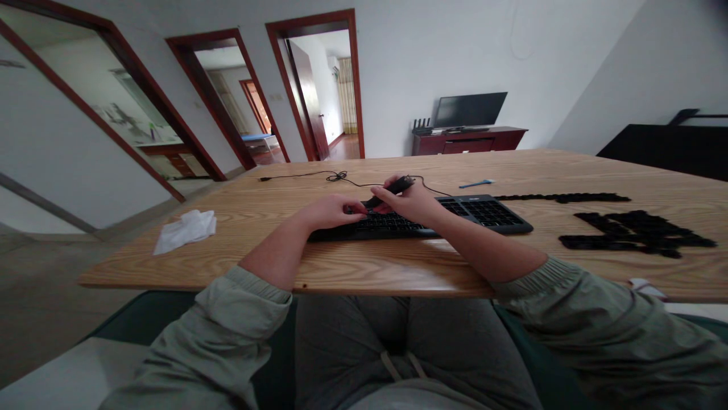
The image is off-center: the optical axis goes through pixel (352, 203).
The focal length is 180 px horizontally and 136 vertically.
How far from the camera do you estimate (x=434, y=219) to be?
0.25 m

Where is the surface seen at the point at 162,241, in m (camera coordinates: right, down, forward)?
(-0.416, 0.111, 0.384)

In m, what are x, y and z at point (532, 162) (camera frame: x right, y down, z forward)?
(0.636, -0.187, 0.620)

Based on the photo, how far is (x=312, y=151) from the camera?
278.9 centimetres

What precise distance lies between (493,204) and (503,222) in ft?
0.22

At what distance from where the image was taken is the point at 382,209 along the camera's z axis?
32.3 centimetres

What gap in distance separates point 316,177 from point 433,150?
82.54 inches

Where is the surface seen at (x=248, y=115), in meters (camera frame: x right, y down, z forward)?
(-3.084, -3.409, 5.219)

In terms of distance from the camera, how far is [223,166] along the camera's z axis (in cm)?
263.7

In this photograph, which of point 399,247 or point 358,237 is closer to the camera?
point 399,247

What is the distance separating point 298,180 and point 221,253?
392 mm

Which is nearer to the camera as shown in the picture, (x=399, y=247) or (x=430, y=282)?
(x=430, y=282)

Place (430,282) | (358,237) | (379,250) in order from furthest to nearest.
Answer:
(358,237)
(379,250)
(430,282)

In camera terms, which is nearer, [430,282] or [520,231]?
[430,282]

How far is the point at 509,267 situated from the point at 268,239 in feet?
1.03

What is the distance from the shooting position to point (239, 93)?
4.92 metres

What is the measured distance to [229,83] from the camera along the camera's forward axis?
464.4cm

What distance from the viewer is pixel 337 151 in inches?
181.85

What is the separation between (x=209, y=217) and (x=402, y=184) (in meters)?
0.48

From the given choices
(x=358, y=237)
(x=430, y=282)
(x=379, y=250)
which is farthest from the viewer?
(x=358, y=237)

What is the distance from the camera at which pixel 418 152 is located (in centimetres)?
225.0

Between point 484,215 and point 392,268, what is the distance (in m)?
0.24

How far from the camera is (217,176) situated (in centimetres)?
255.7
